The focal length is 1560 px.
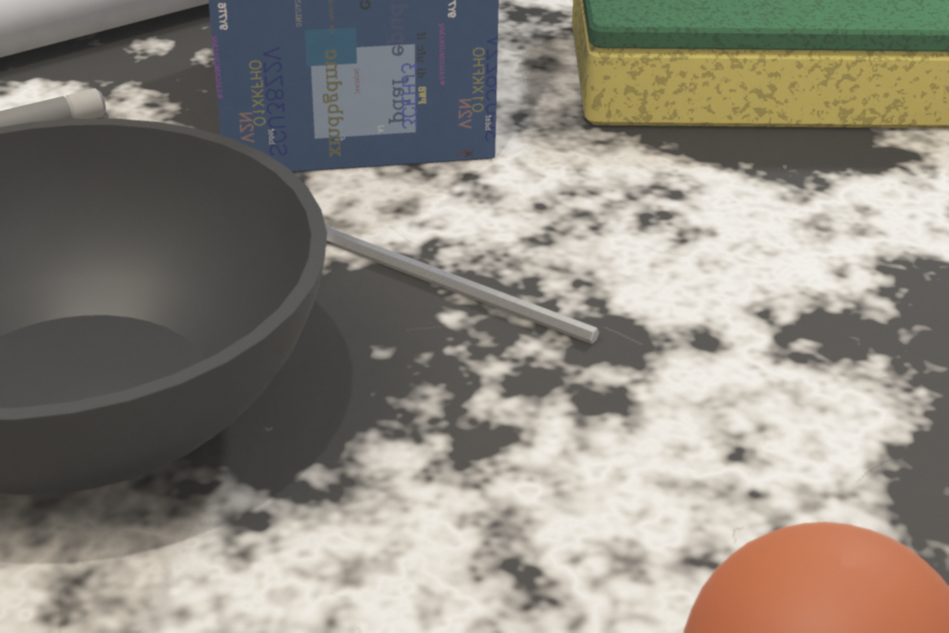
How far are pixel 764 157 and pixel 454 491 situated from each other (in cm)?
15.2

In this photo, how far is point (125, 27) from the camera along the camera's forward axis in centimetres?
46.1

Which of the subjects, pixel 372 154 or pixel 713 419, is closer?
pixel 713 419

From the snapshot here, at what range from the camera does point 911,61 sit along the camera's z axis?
0.40m

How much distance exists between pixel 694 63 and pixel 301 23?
0.10 meters

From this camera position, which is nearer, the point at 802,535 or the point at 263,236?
the point at 802,535

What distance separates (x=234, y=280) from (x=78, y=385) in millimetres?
38

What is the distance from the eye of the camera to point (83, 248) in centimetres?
33.5

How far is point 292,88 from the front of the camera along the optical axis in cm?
37.8

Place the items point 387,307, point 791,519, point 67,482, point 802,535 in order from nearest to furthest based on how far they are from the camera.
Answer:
point 802,535
point 67,482
point 791,519
point 387,307

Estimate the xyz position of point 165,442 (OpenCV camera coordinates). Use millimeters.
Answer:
(-53, 21, 267)

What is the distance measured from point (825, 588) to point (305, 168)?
0.21 meters

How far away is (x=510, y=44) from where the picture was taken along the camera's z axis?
1.491ft

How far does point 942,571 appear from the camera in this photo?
278mm

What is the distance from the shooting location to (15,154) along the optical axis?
0.33 meters

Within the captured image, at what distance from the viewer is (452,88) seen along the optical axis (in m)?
0.38

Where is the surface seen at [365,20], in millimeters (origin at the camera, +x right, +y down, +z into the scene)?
(-26, -70, 371)
